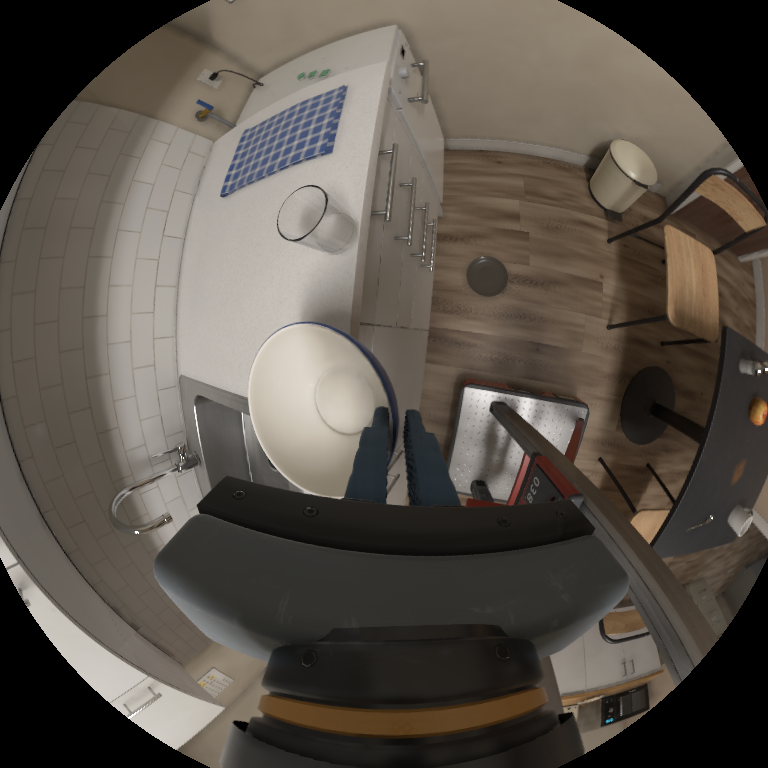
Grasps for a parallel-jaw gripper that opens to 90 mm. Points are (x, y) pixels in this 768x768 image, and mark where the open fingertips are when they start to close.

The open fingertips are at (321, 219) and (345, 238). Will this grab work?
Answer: Yes

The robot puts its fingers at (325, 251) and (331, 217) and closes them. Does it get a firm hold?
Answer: No

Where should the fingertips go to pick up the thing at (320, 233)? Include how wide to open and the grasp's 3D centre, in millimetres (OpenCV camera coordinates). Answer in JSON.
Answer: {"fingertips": [[311, 254], [346, 200]], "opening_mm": 84, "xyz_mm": [-69, -197, 272]}

